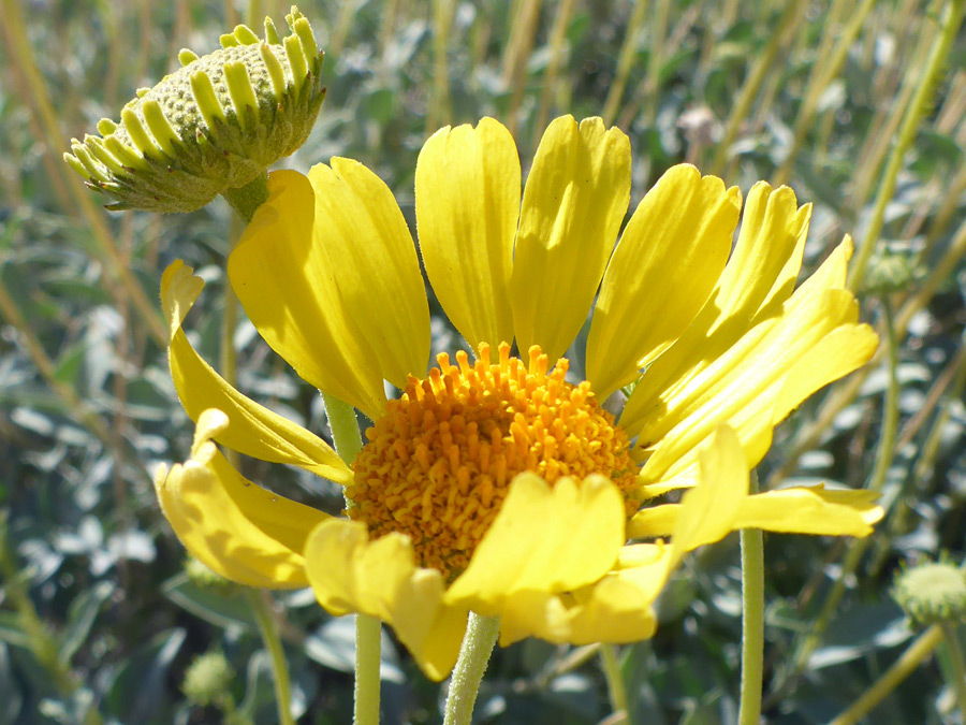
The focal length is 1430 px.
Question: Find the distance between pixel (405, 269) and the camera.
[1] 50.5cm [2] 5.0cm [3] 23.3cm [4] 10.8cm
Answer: 4

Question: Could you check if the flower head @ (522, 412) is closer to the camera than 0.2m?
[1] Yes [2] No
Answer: 1

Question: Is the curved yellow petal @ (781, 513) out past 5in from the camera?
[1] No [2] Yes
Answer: 1

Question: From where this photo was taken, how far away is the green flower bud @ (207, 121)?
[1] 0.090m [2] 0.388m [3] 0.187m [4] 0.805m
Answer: 1

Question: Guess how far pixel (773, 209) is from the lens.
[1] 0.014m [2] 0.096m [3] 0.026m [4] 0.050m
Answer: 2

